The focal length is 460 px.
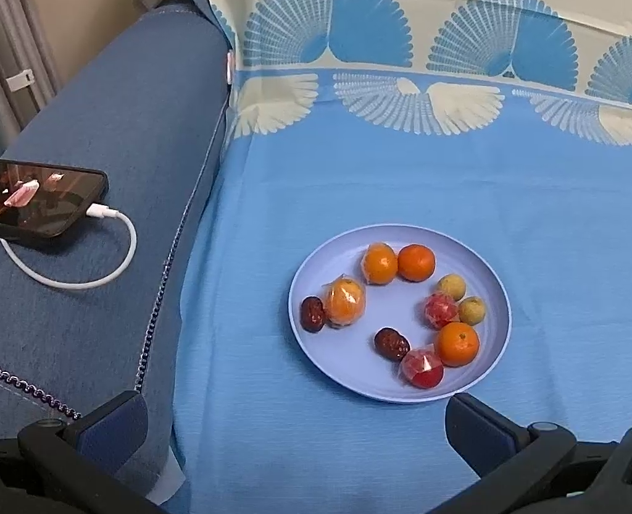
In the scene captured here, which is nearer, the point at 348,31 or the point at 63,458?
the point at 63,458

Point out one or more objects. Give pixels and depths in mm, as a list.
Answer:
- pale blue plate (344, 359): 382 mm
- backrest (498, 15): 626 mm
- black phone (16, 201): 289 mm

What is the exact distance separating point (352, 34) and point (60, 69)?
712mm

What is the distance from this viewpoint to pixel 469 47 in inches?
26.11

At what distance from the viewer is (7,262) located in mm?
264

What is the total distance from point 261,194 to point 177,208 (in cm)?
12.1

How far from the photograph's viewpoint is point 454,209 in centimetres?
51.8

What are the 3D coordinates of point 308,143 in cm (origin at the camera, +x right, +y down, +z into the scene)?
(-0.9, -15.7, 62.2)

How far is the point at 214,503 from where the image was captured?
295 mm

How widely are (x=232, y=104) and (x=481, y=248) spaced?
423mm

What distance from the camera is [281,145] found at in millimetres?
621

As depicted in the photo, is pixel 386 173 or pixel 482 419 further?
pixel 386 173

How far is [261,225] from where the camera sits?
50.5 centimetres

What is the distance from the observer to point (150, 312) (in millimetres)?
363

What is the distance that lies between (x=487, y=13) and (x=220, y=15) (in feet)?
1.383

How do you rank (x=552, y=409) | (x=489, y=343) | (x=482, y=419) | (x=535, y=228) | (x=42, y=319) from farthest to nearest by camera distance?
(x=535, y=228), (x=489, y=343), (x=552, y=409), (x=42, y=319), (x=482, y=419)

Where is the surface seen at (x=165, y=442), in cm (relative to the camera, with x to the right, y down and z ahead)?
(-11.1, 13.6, 30.7)

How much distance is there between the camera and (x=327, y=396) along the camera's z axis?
1.179 feet
